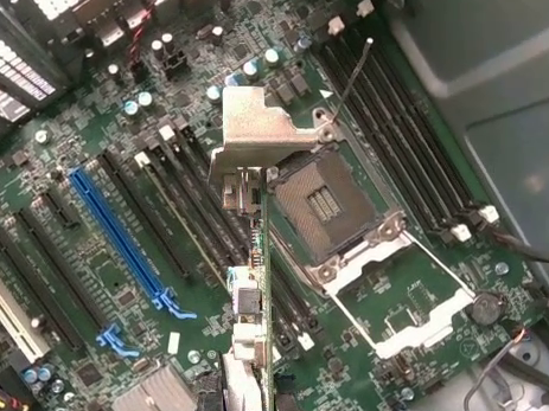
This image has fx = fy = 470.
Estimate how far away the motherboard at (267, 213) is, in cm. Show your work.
True size ≈ 30.6 cm
Endpoints: (28, 384), (429, 99)
Apparent size = √((429 − 28)² + (384 − 99)²) = 492 px
Distance = focal length × true size / apparent size = 470 × 30.6 / 492 = 29.2 cm
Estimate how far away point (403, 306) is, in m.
0.298
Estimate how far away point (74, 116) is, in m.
0.283
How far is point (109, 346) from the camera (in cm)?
29.3
